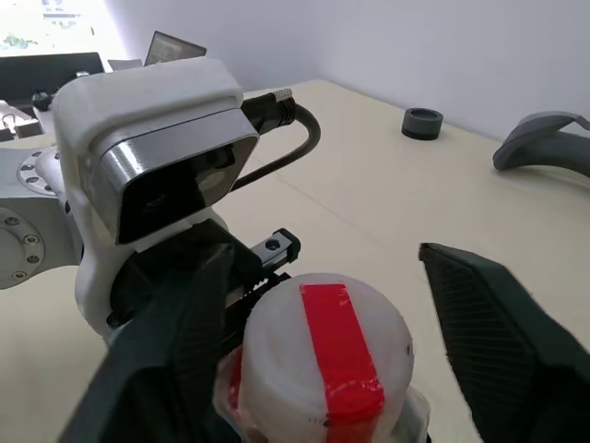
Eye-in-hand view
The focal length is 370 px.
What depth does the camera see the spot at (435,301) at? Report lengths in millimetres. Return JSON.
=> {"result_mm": 97}
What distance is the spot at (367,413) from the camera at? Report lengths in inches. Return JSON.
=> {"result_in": 2.9}
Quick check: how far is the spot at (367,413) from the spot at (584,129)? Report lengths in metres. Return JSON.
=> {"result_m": 0.559}
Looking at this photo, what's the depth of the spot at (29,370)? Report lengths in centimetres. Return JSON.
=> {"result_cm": 25.4}
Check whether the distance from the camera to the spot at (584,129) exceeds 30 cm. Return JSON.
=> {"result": true}
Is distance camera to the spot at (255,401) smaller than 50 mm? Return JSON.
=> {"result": false}
